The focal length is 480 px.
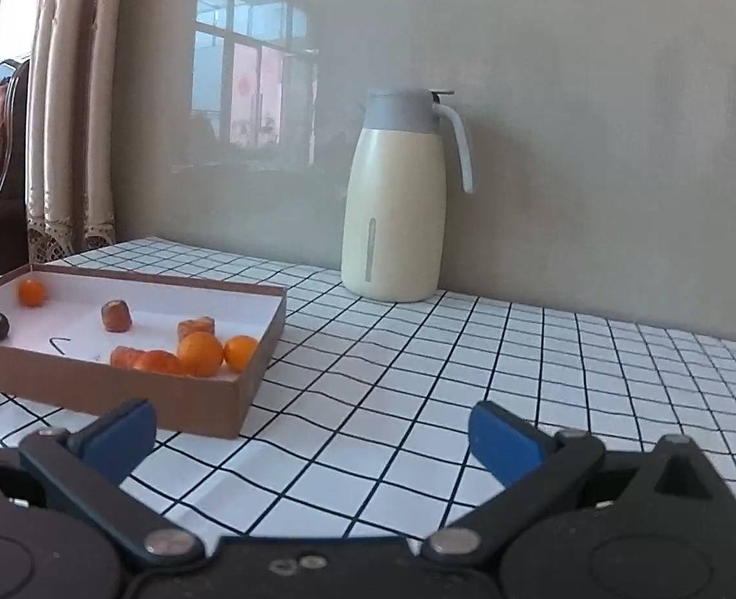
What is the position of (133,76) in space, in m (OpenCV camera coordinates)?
(-0.456, -0.445, 0.806)

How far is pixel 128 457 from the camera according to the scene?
4.06 inches

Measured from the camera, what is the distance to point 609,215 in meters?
0.600

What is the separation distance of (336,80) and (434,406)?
1.704 feet

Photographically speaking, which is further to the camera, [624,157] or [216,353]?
[624,157]

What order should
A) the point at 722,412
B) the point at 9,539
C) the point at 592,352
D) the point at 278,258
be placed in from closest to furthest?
the point at 9,539
the point at 722,412
the point at 592,352
the point at 278,258

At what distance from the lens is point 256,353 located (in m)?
0.359

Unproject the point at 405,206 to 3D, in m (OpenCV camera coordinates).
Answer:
(0.047, -0.113, 0.584)

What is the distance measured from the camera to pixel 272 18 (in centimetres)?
68.7

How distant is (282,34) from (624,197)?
573 mm

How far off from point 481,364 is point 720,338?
1.399ft

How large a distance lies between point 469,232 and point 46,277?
1.853 feet

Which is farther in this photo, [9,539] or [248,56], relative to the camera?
[248,56]

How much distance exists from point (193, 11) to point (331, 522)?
0.858 m

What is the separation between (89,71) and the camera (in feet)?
2.396

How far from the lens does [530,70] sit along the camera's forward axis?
586 mm

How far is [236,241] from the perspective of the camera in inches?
31.92

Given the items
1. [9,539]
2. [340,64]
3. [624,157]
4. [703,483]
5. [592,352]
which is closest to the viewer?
[9,539]

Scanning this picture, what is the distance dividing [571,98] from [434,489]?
53.8 centimetres

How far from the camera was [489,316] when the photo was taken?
1.962 ft

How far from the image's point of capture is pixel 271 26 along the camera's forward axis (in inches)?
27.22

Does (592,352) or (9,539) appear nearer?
(9,539)

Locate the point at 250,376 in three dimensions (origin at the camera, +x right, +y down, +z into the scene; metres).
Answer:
(-0.086, 0.057, 0.347)
